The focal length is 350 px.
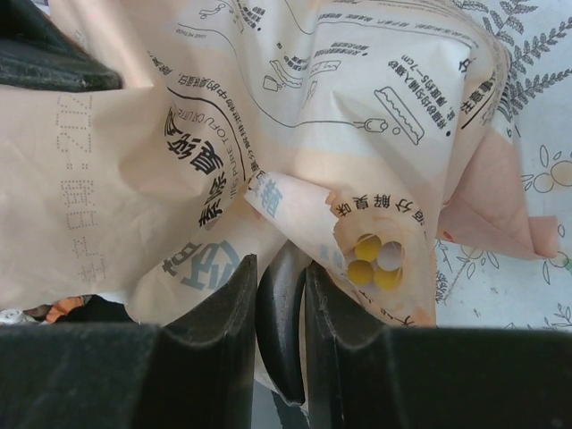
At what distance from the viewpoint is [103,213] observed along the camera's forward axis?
0.10 m

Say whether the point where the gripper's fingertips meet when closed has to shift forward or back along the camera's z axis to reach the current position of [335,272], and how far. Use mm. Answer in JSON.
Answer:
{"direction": "back", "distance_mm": 35}

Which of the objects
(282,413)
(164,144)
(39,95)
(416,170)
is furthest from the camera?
(282,413)

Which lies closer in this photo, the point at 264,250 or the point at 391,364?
the point at 391,364

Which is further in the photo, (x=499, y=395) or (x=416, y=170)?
(x=416, y=170)

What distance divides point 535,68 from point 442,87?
90 mm

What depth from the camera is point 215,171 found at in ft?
0.39

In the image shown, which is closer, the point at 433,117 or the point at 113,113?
the point at 113,113

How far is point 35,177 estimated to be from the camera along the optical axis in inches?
3.39

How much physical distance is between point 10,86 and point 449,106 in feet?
0.45

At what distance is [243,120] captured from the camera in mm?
141

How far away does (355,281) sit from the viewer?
4.55 inches

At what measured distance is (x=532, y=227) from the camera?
7.06 inches

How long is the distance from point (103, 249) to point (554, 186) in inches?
8.00

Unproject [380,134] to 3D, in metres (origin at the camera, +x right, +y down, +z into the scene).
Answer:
(0.034, -0.031, 0.128)

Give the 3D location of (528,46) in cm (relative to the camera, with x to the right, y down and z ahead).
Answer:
(12.3, -8.7, 17.6)

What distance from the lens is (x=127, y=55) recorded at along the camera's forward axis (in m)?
0.10

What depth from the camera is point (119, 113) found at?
0.10 meters

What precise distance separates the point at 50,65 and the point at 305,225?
8.7 centimetres

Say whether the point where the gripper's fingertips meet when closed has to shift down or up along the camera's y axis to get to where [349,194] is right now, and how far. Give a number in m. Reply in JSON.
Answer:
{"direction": "up", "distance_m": 0.027}

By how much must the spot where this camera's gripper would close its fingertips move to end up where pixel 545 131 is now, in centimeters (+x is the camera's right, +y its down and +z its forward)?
(13.2, -6.3, 2.6)

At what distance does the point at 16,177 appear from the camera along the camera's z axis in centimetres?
8.4

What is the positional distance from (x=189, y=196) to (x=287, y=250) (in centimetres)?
4.3

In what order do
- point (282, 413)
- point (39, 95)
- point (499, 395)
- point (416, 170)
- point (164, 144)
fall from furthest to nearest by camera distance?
point (282, 413) > point (416, 170) > point (164, 144) > point (39, 95) > point (499, 395)

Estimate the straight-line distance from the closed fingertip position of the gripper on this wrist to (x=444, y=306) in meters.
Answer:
0.13

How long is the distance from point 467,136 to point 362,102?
48mm

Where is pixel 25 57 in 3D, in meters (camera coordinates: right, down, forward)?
(-0.072, -0.044, 0.095)
